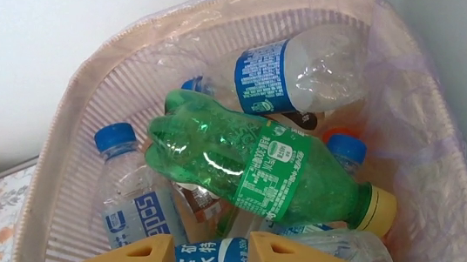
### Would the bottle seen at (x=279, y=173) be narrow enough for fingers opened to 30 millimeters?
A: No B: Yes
A

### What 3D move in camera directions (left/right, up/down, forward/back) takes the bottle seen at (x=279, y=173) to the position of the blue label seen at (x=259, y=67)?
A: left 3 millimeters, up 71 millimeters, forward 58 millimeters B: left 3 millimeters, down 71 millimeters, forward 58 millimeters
A

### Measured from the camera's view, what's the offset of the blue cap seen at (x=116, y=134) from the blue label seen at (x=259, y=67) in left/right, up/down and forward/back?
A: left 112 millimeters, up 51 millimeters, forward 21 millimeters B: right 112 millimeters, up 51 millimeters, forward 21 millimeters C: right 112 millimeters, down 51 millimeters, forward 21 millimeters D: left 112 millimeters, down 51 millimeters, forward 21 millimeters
D

